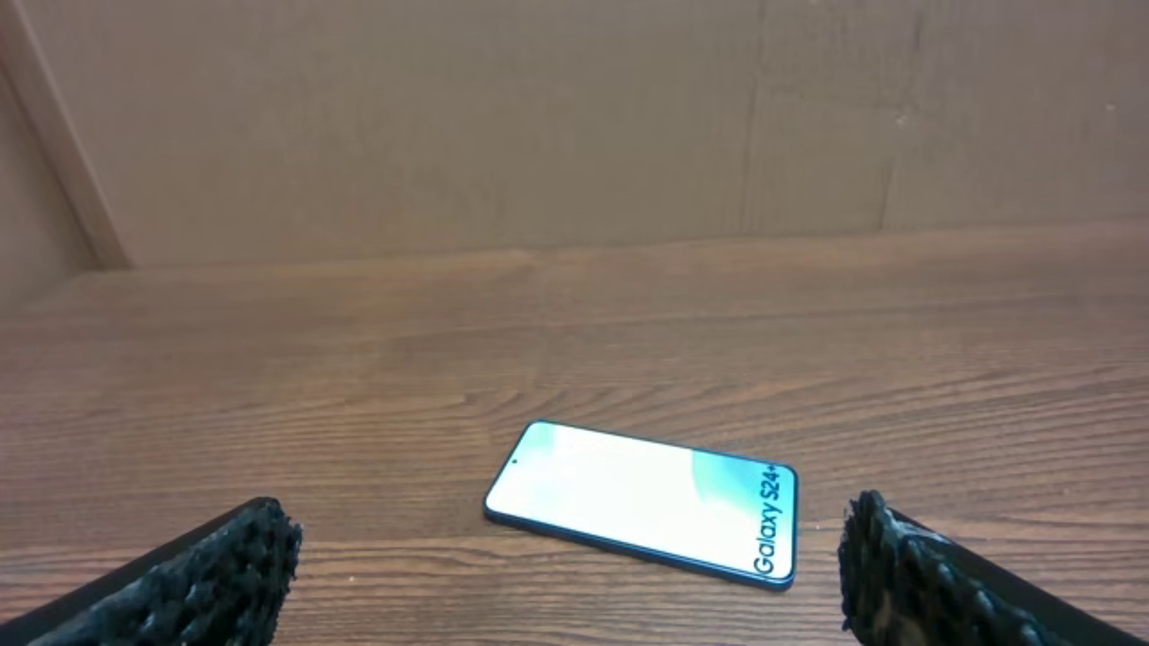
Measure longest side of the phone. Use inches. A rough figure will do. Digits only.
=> 6
